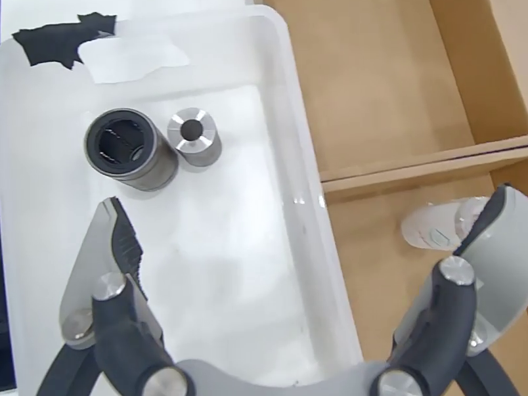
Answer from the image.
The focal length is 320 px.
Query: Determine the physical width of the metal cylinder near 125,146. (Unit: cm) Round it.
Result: It measures about 5cm.
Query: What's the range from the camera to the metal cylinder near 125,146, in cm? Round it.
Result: 25cm.
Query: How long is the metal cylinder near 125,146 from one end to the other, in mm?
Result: That's around 73mm.
